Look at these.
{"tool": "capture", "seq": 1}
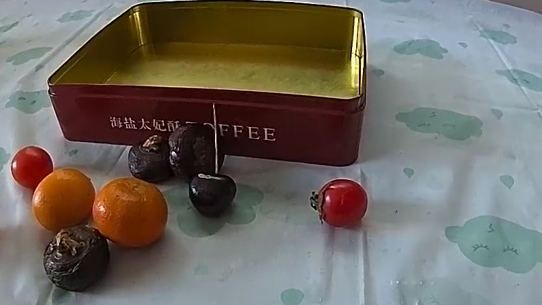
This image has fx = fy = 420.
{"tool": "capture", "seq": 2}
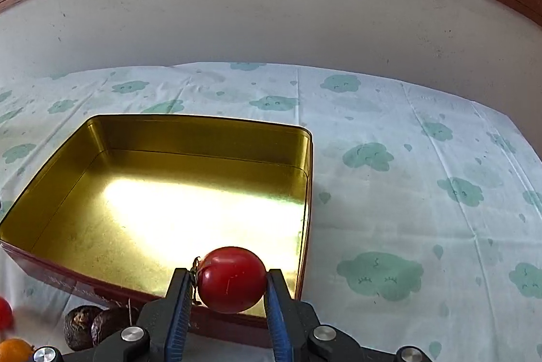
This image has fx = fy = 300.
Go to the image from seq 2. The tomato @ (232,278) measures 27 mm across.
